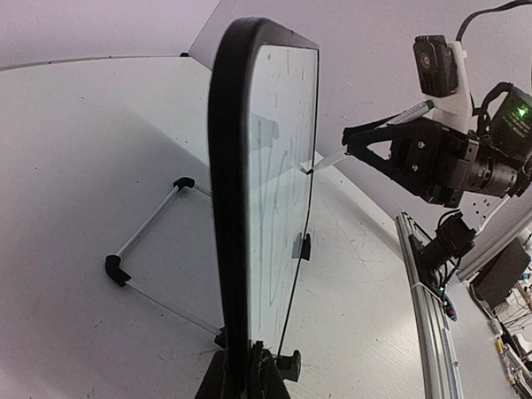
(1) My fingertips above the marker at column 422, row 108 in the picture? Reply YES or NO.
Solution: NO
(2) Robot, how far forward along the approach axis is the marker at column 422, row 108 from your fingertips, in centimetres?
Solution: 17.9
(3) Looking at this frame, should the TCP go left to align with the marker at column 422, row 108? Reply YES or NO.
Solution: NO
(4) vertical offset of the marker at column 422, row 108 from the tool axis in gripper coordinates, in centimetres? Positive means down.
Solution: -6.9
